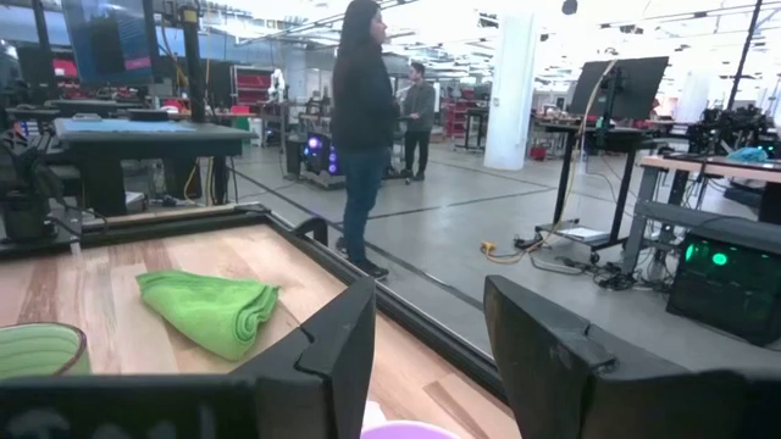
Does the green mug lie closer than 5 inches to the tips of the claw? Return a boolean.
False
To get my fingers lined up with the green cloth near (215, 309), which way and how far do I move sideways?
Left: 7.8 inches.
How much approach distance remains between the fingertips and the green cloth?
Roughly 10.4 inches.
